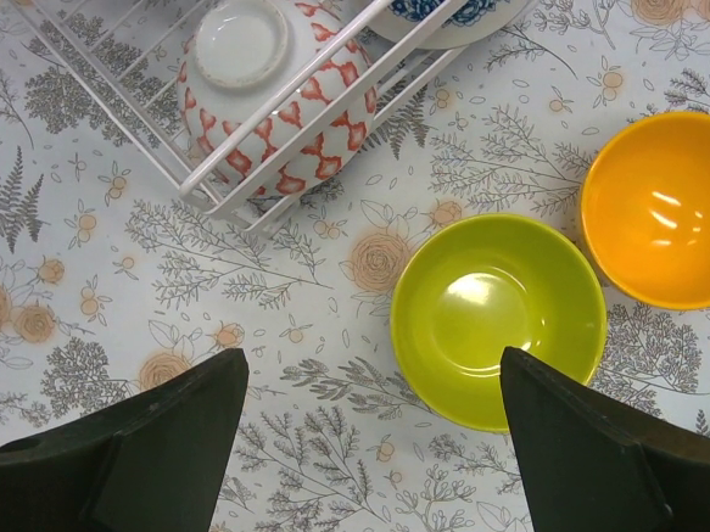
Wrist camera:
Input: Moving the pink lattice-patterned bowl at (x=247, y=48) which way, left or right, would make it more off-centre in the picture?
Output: left
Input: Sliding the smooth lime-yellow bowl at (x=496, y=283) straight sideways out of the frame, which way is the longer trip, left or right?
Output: left
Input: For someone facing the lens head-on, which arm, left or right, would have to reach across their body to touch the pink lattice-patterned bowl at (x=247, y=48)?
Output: left
